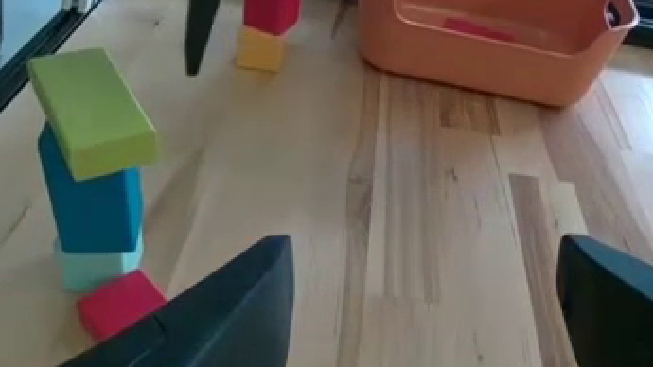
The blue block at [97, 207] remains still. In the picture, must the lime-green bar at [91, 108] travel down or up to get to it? down
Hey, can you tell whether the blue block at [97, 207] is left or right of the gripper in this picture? left
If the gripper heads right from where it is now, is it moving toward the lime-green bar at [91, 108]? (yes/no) no
